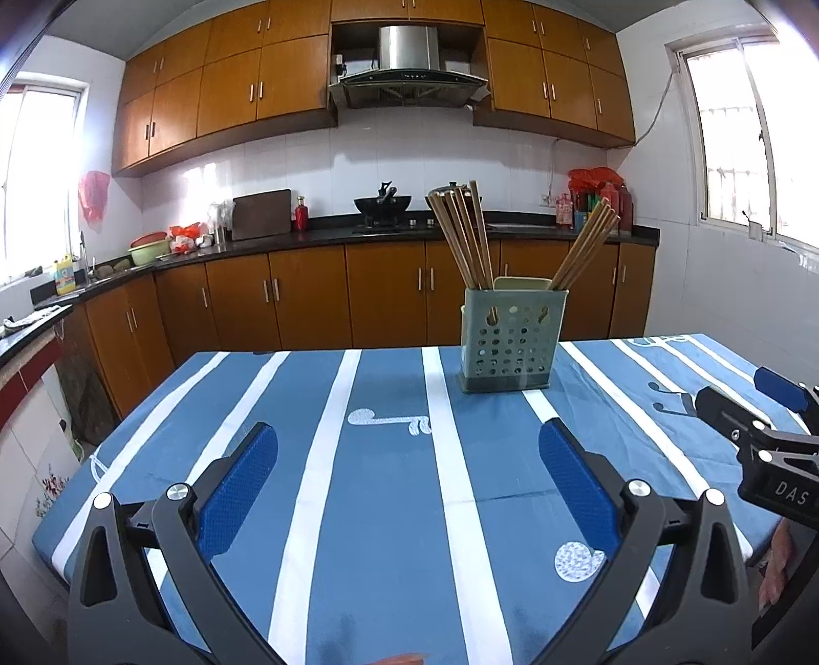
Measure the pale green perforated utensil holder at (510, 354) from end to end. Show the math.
Physical size ≈ 15.2 cm
Edge pixels: (510, 390), (516, 277)
Size in the image = √((516 - 510)² + (390 - 277)²) = 113 px
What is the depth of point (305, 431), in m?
0.336
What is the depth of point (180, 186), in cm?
163.2
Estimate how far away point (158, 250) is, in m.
1.516
